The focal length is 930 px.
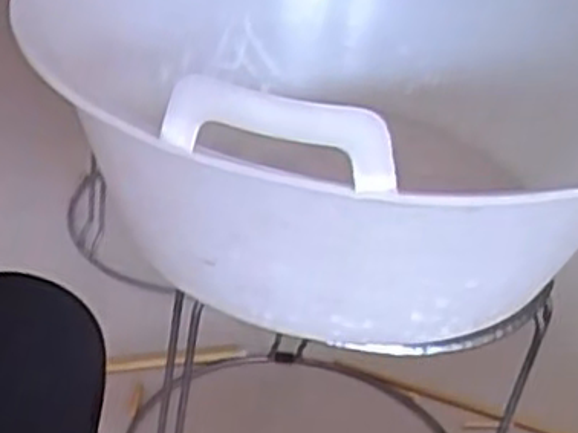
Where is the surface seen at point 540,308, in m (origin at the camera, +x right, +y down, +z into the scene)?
(0.185, 0.069, 0.699)

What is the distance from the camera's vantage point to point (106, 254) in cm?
119.1

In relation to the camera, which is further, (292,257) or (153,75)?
(153,75)

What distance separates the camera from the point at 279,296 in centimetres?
58.0

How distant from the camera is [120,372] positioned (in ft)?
3.29

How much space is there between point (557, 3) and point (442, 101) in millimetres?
128

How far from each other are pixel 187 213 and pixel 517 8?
0.48m

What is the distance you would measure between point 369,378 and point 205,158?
0.64 meters

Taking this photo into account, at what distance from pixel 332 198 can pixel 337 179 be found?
0.42 inches

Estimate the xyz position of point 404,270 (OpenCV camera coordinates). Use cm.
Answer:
(6.6, 3.1, 54.0)

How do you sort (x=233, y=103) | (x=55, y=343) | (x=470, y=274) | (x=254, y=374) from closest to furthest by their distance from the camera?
1. (x=233, y=103)
2. (x=55, y=343)
3. (x=470, y=274)
4. (x=254, y=374)

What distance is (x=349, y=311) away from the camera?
577 mm

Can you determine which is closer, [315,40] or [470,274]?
[470,274]

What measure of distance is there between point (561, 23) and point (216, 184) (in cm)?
50.2

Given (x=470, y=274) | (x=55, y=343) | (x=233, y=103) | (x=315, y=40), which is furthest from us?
(x=315, y=40)

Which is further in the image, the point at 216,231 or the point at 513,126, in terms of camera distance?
the point at 513,126

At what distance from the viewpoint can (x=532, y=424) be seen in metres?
1.04

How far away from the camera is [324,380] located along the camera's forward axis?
3.478 feet

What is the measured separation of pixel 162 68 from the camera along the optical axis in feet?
2.78

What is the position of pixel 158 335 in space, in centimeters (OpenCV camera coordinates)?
(-17.4, 15.8, 122.3)

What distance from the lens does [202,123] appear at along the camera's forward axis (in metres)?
0.46

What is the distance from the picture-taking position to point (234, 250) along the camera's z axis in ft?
1.81

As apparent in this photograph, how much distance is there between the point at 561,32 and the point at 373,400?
0.42 meters
